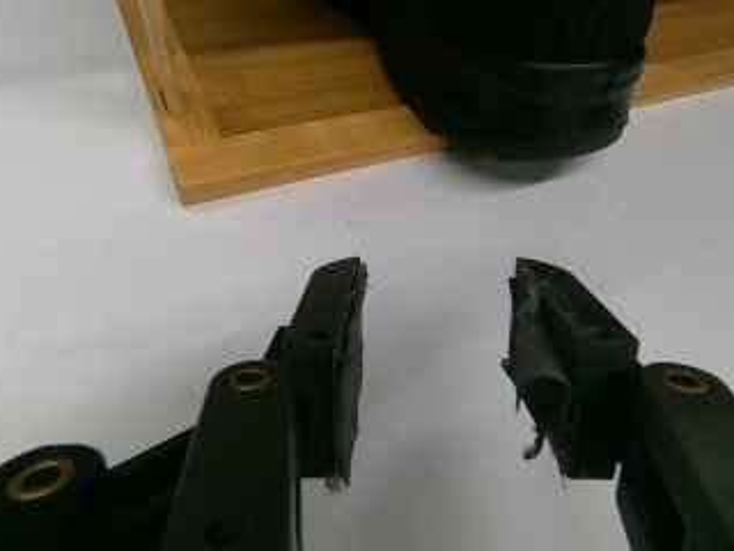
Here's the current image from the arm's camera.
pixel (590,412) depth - 75 mm
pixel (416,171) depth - 205 mm
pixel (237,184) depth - 183 mm
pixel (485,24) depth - 167 mm
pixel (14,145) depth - 188 mm
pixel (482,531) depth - 130 mm
